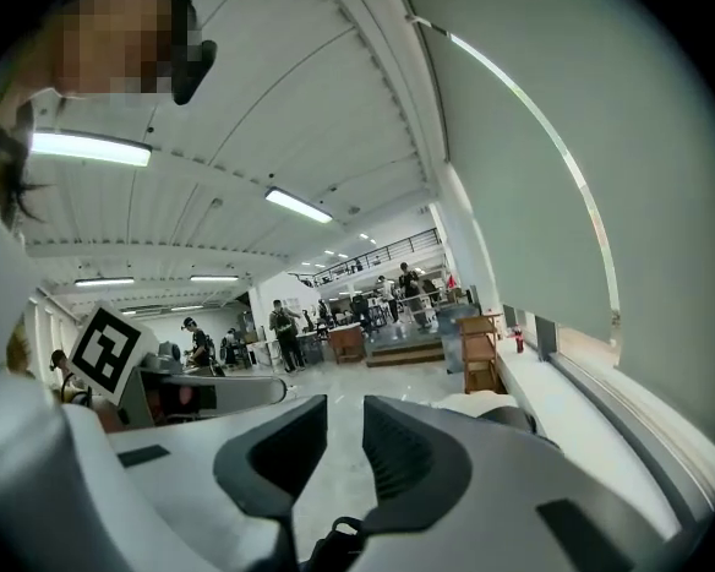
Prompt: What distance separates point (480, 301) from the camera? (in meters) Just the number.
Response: 1.920

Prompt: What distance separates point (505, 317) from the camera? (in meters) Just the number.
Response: 1.769

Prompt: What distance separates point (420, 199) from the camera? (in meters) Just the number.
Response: 3.222

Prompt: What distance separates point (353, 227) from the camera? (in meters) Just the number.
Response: 3.802

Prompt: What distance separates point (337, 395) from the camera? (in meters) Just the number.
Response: 2.196

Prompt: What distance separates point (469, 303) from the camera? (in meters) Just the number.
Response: 2.108

